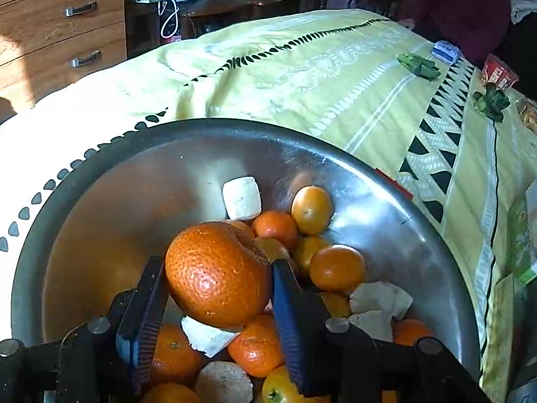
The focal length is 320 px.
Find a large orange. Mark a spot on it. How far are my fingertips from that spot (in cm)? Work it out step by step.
Where the fingertips would meet: at (221, 269), depth ≈ 13.1 cm
Large orange: at (217, 273), depth ≈ 9.5 cm
Forward = object depth − fingertip depth = 9.5 − 13.1 = -3.6 cm
Right of the fingertips ≈ -0.1 cm
Down from the fingertips ≈ -0.8 cm
Distance = √(forward² + right² + down²) = √((-3.6)² + (-0.1)² + (-0.8)²) = 3.7 cm
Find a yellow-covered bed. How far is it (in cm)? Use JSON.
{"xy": [326, 74], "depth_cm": 51.1}
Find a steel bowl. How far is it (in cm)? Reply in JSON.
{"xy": [403, 214], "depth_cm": 22.9}
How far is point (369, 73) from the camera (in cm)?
54.7
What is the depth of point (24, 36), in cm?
72.1
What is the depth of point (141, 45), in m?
1.152
